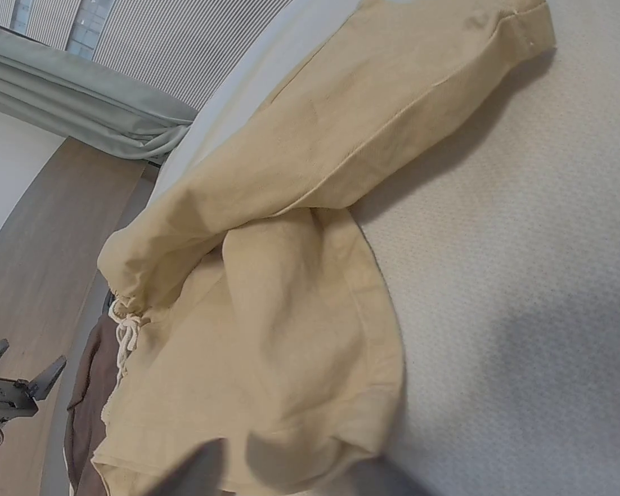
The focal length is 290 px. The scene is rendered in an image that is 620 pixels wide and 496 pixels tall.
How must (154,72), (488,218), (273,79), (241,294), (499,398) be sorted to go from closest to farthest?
(499,398) → (488,218) → (241,294) → (273,79) → (154,72)

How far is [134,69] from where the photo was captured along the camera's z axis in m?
1.007

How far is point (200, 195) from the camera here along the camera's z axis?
126 mm

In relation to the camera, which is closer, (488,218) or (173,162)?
(488,218)

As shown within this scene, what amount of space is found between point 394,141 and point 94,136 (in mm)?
1363

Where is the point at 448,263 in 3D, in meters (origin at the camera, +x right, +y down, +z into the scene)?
(0.040, 0.004, 0.080)

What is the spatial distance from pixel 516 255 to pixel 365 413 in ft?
0.192

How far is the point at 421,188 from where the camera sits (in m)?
0.099

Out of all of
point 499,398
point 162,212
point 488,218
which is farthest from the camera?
point 162,212

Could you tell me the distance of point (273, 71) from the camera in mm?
357

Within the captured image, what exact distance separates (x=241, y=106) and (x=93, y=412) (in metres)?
0.510

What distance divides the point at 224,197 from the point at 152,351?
19.4 centimetres

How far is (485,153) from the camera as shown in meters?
0.085

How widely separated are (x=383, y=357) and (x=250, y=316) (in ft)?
0.165

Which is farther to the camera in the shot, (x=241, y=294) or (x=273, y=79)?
(x=273, y=79)

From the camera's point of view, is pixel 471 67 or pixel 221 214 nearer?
pixel 471 67

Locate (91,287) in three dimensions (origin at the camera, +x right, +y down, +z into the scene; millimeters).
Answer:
(-733, 114, 819)

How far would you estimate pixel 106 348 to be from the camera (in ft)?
1.200

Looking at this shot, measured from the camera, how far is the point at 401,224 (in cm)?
9.9

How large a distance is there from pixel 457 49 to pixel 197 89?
1.328m

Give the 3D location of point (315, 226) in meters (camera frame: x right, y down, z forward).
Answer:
(0.003, -0.009, 0.127)

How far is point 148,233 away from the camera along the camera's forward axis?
154mm

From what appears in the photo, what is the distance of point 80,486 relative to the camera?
26.9cm
